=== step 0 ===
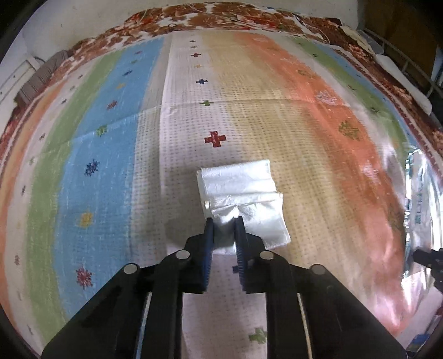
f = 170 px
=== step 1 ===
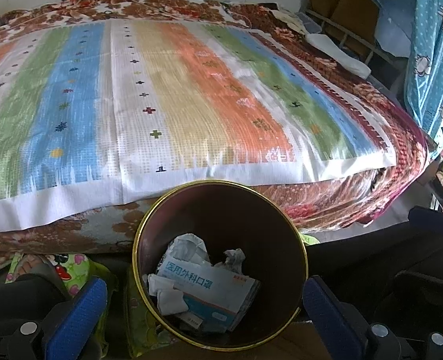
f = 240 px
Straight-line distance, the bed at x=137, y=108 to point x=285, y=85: 411 millimeters.
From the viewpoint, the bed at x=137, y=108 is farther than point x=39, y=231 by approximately 77 millimeters.
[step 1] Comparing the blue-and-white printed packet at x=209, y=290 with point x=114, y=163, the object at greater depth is the blue-and-white printed packet at x=209, y=290.
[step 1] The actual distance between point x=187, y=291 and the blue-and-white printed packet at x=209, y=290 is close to 42 millimeters.
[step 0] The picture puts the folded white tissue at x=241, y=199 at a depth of 119 millimeters.
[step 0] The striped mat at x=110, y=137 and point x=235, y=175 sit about 156 millimeters from each other.
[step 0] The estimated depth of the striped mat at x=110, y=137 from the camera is 165 millimeters.
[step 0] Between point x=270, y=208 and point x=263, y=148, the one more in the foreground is point x=270, y=208.
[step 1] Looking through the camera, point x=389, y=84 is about 865 millimeters away.
